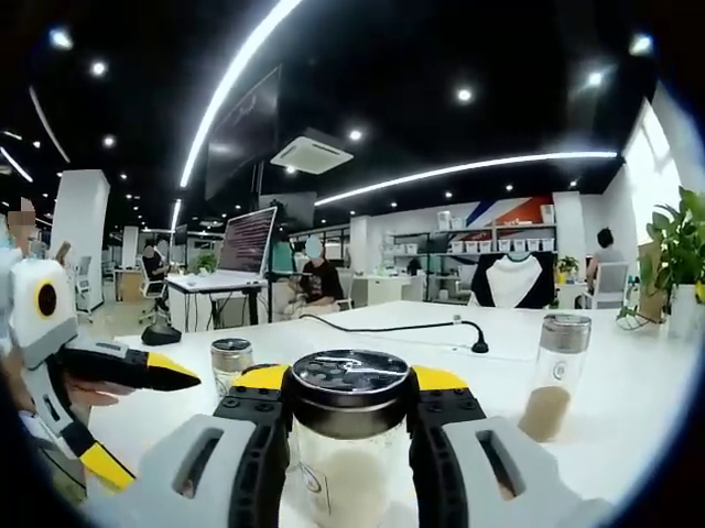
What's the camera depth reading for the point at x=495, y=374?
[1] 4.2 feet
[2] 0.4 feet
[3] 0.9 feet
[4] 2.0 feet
[3] 0.9 feet
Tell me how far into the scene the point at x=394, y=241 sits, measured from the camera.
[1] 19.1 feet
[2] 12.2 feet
[1] 19.1 feet
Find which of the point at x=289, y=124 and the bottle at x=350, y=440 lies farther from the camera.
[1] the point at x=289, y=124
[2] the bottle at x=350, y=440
[1] the point at x=289, y=124
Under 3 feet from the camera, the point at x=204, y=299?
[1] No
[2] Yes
[1] No
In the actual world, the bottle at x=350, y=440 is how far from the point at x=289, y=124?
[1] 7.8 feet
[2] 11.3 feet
[2] 11.3 feet
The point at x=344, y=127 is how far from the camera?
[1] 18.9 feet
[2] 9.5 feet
[2] 9.5 feet
